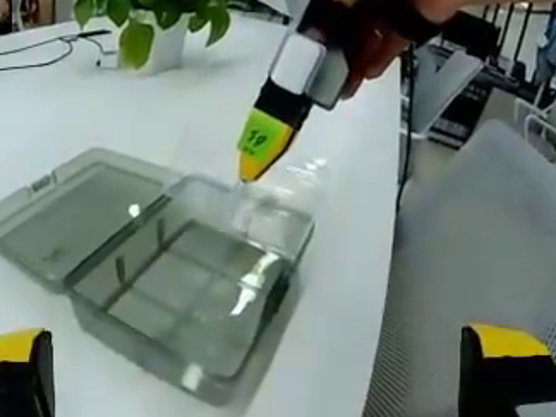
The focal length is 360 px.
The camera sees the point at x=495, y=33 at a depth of 2.653m.
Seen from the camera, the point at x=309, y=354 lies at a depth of 0.236m.
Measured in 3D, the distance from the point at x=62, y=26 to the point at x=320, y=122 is 0.995m.
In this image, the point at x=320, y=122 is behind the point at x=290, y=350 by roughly 0.366m.
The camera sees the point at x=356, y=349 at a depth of 0.246m.
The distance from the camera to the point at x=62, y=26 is 0.957m.
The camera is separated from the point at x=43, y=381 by 0.075m.
